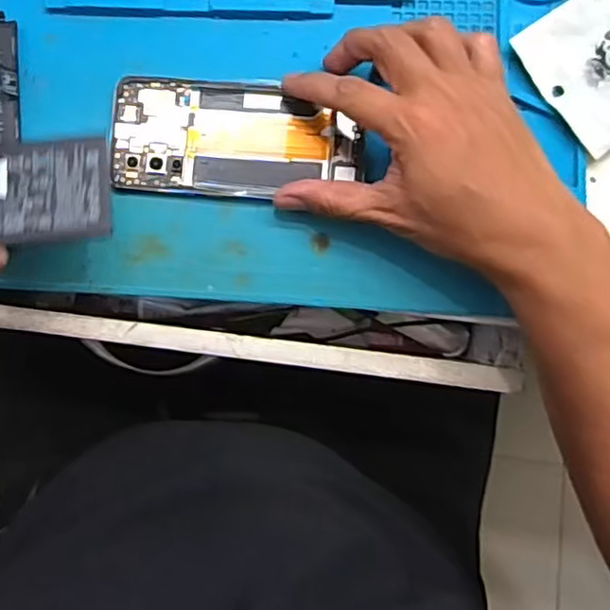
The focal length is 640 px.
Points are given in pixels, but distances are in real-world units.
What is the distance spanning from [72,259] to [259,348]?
0.134 meters

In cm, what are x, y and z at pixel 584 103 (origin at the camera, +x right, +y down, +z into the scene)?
(16.4, -12.5, 41.5)

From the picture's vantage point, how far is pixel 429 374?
0.437 meters

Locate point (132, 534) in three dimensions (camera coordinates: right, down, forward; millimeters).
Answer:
(-93, 119, 338)

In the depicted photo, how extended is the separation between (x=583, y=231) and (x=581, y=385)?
8.1cm

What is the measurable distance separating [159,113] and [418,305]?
0.202 metres

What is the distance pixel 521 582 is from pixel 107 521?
102.9 cm

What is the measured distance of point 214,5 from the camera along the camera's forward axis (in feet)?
1.294

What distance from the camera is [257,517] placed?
361 mm

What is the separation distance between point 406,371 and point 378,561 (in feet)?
0.390

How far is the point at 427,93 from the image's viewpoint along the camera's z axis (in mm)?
349

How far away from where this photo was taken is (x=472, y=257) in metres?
0.358

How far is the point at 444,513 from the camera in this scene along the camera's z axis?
2.024 feet

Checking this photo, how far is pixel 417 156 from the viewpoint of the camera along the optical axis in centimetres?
34.4

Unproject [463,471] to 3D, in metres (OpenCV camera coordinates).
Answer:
(0.133, 0.143, 0.626)

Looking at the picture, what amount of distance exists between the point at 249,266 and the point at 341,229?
6.2 centimetres

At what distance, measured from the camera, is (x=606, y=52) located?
415mm

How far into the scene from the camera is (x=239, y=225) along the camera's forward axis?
399 mm
